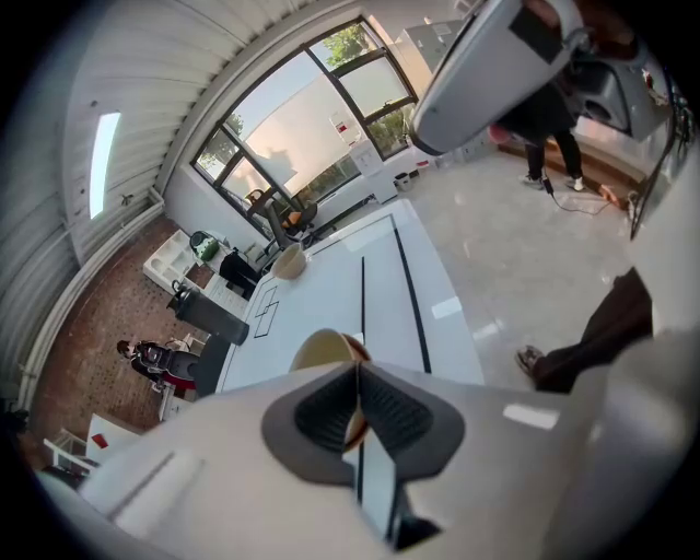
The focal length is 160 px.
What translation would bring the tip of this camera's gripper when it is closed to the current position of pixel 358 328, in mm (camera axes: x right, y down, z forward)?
(-2, 17, 112)

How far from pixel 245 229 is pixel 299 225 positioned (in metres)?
1.339

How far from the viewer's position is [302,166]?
89.14 inches

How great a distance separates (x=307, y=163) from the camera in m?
2.240

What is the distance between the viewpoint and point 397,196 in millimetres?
2146

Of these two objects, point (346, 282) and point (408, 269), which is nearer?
point (408, 269)

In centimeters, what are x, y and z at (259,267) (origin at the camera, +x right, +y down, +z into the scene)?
(-178.2, -20.0, 285.4)

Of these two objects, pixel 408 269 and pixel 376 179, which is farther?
pixel 376 179

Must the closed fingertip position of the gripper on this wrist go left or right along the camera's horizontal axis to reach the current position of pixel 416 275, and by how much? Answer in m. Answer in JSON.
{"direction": "right", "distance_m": 0.079}

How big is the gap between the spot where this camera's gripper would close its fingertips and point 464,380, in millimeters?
102

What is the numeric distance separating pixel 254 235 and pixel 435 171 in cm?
323.4

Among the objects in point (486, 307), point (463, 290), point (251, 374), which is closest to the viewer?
point (251, 374)

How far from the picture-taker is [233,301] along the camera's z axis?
2.330 m

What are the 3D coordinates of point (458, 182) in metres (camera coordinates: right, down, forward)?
(1.245, -1.144, 1.599)

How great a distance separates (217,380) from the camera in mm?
529

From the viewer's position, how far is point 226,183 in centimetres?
223.6

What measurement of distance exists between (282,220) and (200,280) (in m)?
2.006

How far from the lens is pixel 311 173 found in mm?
2356

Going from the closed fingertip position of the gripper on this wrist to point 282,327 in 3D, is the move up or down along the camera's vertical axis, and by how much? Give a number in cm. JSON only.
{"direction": "down", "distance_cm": 5.2}

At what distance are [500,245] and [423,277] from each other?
119.2 cm

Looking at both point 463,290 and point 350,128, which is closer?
point 463,290

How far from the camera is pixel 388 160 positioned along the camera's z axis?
212.6 centimetres

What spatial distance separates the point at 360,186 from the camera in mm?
2312

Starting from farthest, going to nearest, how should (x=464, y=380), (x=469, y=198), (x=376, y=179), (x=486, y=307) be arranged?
(x=376, y=179), (x=469, y=198), (x=486, y=307), (x=464, y=380)

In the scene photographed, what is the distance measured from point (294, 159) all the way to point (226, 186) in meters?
1.360

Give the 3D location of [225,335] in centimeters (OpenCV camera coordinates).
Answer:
(-33.1, 14.8, 34.9)

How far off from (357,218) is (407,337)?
2.377m
